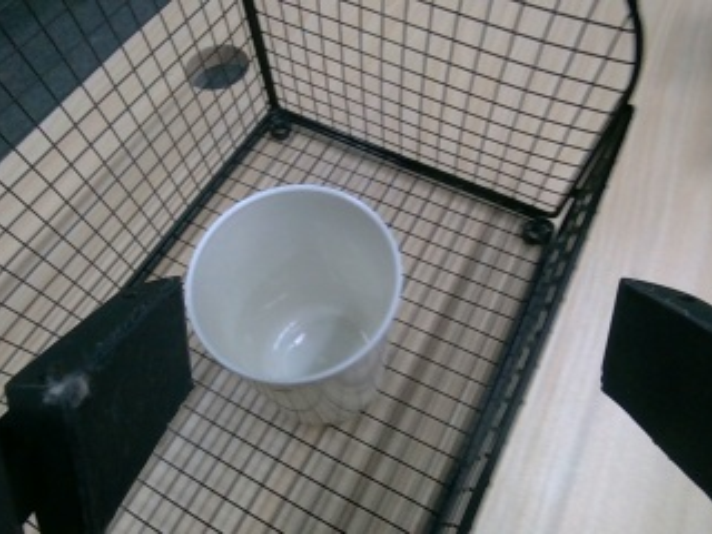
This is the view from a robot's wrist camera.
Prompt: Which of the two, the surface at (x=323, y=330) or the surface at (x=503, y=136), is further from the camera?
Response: the surface at (x=503, y=136)

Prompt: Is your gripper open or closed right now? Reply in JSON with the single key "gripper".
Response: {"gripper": "open"}

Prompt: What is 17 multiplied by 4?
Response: 68

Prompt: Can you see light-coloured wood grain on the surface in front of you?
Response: Yes, you can.

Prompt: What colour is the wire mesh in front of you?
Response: Black

